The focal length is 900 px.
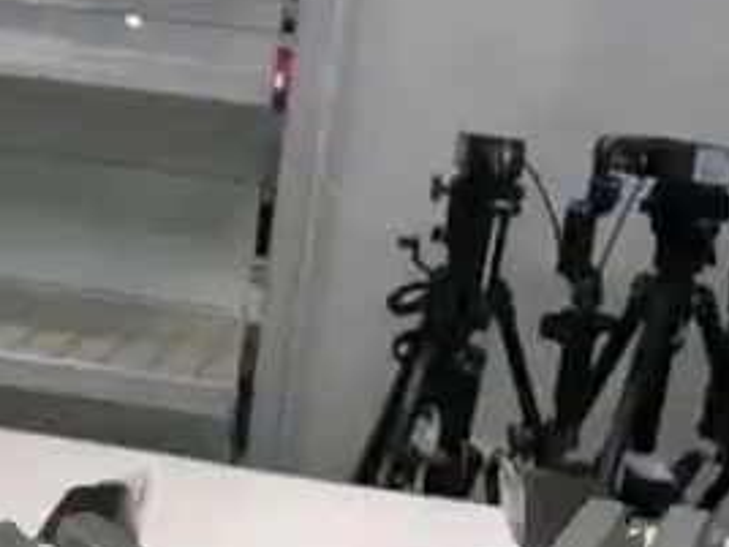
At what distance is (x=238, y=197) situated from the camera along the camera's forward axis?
1381 mm

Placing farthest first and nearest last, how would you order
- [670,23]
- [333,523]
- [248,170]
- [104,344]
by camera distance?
[670,23] → [248,170] → [104,344] → [333,523]

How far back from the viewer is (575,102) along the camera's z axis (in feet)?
5.05

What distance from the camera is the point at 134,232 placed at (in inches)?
54.87

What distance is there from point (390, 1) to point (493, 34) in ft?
0.59

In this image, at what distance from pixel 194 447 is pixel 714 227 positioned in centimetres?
81.7

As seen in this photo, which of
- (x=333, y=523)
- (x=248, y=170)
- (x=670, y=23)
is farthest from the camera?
(x=670, y=23)

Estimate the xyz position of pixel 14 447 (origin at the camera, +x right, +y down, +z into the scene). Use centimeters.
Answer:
(-25.3, 12.6, 63.2)

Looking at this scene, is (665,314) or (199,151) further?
(199,151)

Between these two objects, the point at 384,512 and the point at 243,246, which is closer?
the point at 384,512

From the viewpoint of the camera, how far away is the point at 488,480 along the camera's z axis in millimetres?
1137

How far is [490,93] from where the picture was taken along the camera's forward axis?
1.53 metres

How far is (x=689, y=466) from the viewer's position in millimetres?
1266

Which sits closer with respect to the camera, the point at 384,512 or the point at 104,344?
the point at 384,512

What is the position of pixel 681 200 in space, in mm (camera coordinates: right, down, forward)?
(392, -91, 1149)

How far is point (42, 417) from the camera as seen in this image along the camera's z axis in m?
1.40

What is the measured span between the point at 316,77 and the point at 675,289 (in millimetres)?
610

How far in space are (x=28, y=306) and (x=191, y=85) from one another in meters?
0.48

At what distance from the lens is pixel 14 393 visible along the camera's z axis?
139.3 cm

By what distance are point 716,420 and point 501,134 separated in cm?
57.8

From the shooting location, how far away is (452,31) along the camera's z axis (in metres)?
1.51

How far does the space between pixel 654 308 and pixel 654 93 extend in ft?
1.71

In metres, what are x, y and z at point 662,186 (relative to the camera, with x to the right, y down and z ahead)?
(0.371, -0.108, 1.155)
